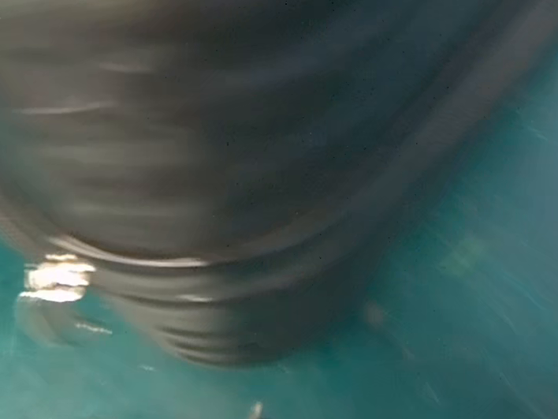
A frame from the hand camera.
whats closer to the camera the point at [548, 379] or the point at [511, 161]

the point at [548, 379]

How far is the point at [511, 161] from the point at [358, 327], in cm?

11.2 cm

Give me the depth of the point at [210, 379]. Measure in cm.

23.3 cm

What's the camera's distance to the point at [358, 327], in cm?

24.4 cm

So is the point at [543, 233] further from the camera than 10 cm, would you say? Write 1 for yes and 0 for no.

1

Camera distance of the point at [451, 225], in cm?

26.8 cm

